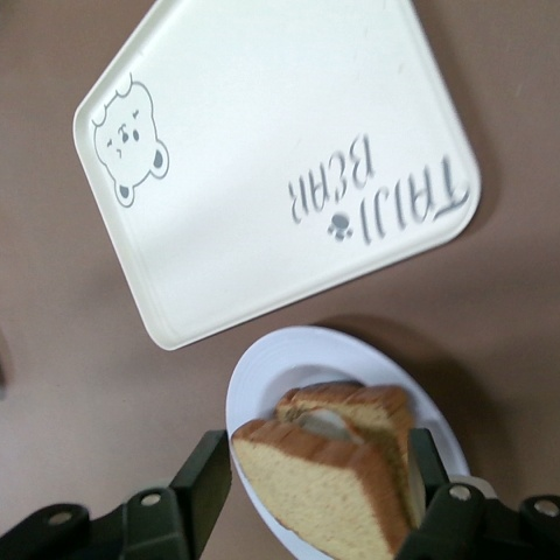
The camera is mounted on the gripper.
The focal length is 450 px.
Question: Right or left: which way to slide the gripper toward the plate located at (294, 356)?
Answer: left

Question: How far are the gripper fingertips from the bread located at (328, 489), in mm? A rough figure will do. Write numbers in words.
Answer: one hundred twenty-seven millimetres

Question: fingertips to the plate located at (294, 356), forward component along the approach axis only, in mm? A rough figure will do. Write numbers in words.
Answer: one hundred seventy-four millimetres

